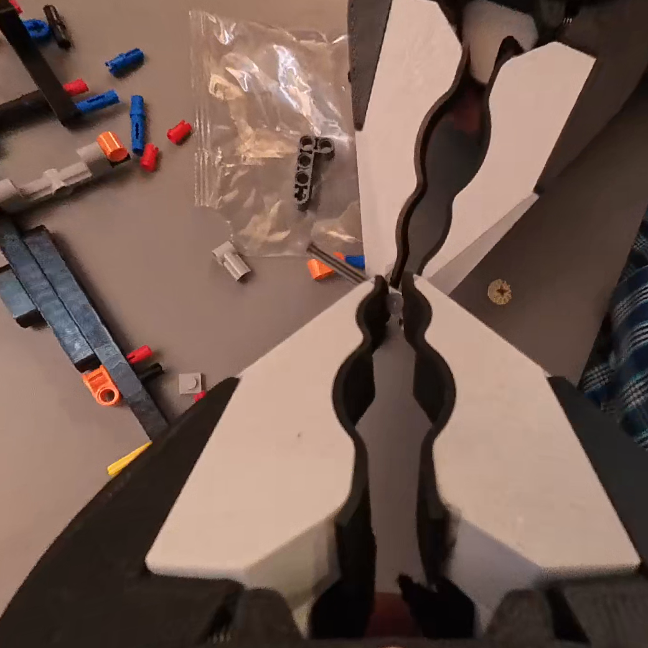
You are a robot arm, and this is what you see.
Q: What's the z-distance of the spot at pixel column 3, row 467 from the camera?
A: 19.4 cm
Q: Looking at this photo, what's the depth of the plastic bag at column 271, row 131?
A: 23.2 cm
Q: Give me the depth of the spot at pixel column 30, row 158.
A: 21.6 cm
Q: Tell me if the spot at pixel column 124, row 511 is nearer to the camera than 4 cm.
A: no
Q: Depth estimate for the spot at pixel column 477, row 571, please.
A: 6.5 cm
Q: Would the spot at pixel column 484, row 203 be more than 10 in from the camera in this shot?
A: no
